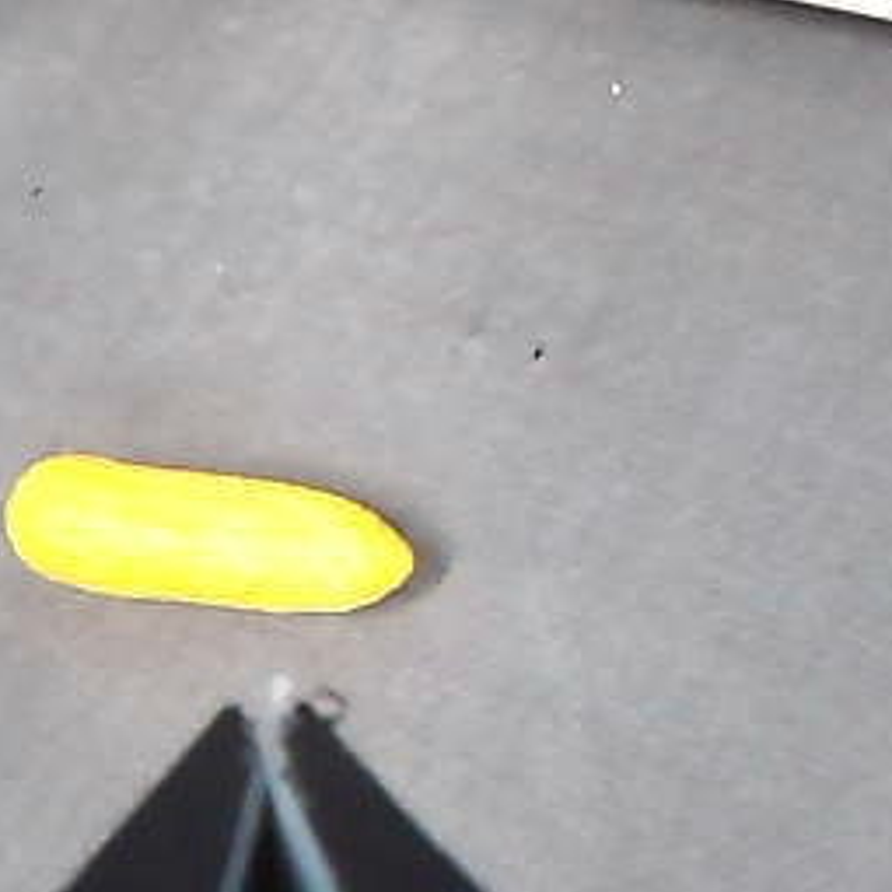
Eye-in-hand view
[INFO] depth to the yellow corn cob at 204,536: 48.8 cm.
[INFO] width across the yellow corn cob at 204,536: 4.2 cm.
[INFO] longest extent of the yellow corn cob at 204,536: 13.4 cm.
